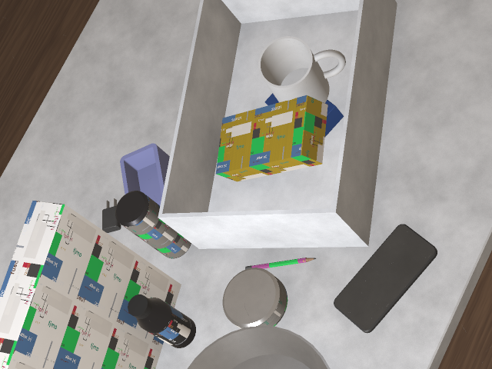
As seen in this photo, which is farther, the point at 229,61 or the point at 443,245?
the point at 229,61

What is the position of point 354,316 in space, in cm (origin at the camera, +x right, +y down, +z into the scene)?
(14.0, 17.1, 145.7)

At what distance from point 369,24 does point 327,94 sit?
11.5cm

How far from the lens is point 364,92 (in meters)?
1.508

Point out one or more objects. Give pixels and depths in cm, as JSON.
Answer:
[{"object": "bottle", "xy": [162, 320], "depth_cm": 149.0}, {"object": "pencil", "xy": [281, 263], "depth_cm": 153.9}]

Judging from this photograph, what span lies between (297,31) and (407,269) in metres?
0.439

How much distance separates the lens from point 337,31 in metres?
1.663

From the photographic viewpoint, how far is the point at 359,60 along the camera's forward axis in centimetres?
149.5

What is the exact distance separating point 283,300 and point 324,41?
0.408 m

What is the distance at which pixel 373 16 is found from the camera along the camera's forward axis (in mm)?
1551

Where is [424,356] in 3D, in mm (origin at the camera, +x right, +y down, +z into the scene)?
(223, 215, 1402)

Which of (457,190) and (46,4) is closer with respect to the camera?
(457,190)

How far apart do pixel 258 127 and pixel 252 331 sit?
0.287 metres

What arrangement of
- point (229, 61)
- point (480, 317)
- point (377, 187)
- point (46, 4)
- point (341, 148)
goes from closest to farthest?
point (341, 148)
point (377, 187)
point (229, 61)
point (480, 317)
point (46, 4)

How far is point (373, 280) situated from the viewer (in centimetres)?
146.6

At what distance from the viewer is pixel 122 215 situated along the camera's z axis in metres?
1.530

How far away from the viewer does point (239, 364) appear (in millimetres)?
1507

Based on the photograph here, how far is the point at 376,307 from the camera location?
1.448 metres
